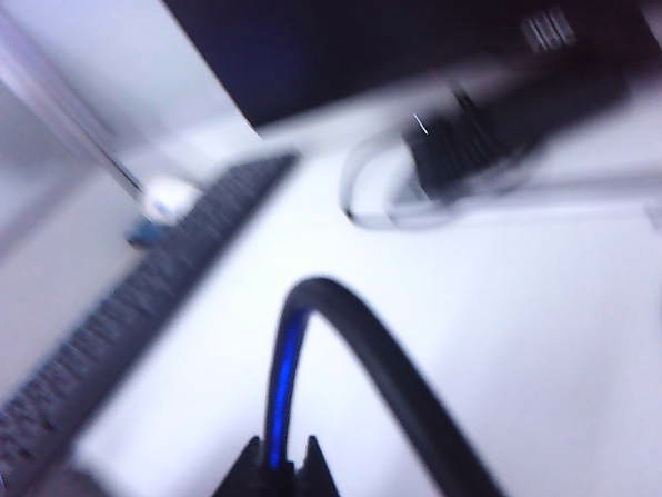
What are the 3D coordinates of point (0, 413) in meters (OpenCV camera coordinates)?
(-0.308, 0.153, 0.474)

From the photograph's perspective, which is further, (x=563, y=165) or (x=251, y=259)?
(x=251, y=259)

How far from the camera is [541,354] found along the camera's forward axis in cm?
23.9

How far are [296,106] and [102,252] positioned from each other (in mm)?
537

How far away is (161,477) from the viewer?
323 millimetres

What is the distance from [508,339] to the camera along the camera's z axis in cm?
25.5

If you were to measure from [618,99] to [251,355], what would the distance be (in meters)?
0.306

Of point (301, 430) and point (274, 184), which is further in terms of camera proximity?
point (274, 184)

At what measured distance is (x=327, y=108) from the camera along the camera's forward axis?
1.341ft

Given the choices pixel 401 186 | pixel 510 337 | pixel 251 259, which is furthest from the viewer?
pixel 251 259

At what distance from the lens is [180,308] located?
0.476 m

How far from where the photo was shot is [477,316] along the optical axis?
0.909ft

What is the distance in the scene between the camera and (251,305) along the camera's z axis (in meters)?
0.415

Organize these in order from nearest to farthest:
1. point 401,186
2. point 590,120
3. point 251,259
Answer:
1. point 590,120
2. point 401,186
3. point 251,259

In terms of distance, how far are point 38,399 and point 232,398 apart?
0.224 meters

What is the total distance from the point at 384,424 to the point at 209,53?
1.076 feet

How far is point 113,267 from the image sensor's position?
832mm

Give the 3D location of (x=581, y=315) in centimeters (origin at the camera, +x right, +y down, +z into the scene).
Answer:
(12.0, 3.2, 24.3)

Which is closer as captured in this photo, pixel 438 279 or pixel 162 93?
pixel 438 279

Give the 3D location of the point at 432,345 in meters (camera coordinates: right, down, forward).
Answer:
(0.056, 0.054, 0.280)

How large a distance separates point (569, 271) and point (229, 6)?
29.8cm

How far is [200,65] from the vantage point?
0.606 metres

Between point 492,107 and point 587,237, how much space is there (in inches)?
5.52
